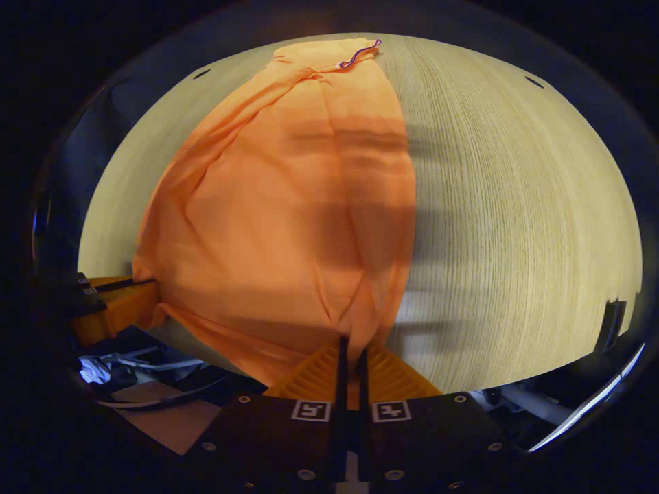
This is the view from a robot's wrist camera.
point (248, 331) z distance from camera: 0.138 m.
point (258, 130) distance from viewpoint: 0.166 m.
deeper object, point (351, 193) vs point (401, 382): Point (351, 193).
point (224, 312) camera distance: 0.143 m.
point (418, 174) distance to camera: 0.138 m.
